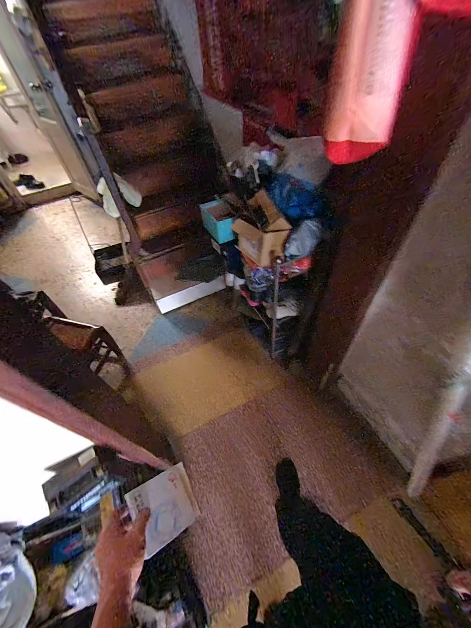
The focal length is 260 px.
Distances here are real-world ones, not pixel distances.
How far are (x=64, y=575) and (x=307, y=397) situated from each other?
117.7 cm

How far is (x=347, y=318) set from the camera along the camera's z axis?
1084mm

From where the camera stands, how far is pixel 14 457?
167.2 centimetres

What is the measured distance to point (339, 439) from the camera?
124.4cm

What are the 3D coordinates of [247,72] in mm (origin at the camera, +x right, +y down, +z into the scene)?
(57, -1138, 1221)

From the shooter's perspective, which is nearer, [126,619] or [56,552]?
[126,619]

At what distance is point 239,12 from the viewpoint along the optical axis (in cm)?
107.6

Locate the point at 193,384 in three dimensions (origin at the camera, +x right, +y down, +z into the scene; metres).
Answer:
(-0.244, 0.412, 1.511)

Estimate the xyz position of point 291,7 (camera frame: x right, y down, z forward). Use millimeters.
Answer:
(206, -1124, 948)

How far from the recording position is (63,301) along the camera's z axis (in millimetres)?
1905

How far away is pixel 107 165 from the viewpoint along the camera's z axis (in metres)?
1.308

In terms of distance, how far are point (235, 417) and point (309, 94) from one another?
1.492 metres

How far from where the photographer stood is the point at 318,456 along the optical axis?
4.008 feet

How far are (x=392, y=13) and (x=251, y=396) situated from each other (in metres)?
1.356

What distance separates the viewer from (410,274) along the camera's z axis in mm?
756

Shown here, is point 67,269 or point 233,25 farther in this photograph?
point 67,269

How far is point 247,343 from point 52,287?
5.296ft

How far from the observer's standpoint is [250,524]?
42.68 inches

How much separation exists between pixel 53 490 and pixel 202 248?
4.679 ft

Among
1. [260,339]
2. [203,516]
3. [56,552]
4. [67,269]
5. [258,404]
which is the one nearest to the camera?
[56,552]

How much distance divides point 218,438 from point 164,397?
0.387 m

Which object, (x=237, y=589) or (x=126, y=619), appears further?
(x=237, y=589)

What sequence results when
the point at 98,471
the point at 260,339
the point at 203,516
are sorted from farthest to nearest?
the point at 260,339 > the point at 203,516 > the point at 98,471
